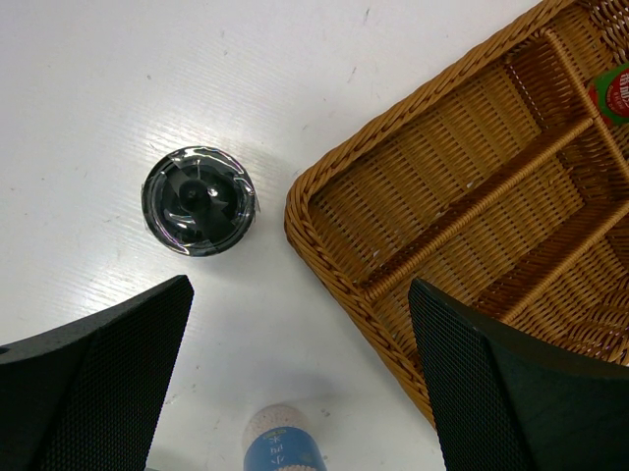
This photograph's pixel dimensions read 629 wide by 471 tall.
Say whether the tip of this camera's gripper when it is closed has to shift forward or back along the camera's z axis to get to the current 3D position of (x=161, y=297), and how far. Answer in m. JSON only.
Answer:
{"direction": "back", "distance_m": 0.026}

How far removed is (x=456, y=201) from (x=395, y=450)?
23.4cm

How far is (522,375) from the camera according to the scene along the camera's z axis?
68mm

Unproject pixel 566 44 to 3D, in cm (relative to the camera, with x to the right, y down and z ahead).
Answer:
(24.5, -18.7, 36.8)

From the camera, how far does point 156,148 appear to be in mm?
304

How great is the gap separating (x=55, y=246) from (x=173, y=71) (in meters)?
0.165

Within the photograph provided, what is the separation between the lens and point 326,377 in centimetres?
33.5

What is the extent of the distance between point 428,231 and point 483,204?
0.170 feet

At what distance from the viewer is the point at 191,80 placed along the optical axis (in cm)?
30.8

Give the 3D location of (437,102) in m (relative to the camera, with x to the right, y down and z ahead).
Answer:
(0.111, -0.121, 0.340)

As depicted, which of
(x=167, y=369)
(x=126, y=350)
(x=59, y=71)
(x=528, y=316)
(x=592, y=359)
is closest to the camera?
(x=592, y=359)

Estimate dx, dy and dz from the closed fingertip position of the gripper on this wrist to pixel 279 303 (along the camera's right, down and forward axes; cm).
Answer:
(-2.2, 3.8, 17.6)

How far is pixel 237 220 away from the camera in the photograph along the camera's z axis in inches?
8.36

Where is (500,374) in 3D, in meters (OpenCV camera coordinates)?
(0.037, 0.027, 0.076)

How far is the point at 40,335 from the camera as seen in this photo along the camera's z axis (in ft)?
0.295

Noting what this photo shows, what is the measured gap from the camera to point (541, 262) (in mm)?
337

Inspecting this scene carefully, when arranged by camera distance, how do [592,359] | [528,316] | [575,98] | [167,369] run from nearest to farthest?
[592,359]
[167,369]
[575,98]
[528,316]

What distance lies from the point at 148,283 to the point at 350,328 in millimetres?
172

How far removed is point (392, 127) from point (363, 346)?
18.8 centimetres

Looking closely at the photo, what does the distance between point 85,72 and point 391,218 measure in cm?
27.2

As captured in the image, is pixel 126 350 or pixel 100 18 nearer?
pixel 126 350

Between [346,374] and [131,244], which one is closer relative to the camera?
[131,244]

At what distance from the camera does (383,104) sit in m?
0.339

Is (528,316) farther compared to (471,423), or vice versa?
(528,316)

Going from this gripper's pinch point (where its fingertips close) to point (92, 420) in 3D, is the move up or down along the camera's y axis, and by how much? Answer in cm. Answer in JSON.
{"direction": "down", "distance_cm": 2.4}

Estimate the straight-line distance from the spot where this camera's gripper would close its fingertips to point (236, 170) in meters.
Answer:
0.091

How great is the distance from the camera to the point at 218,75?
31.2 centimetres
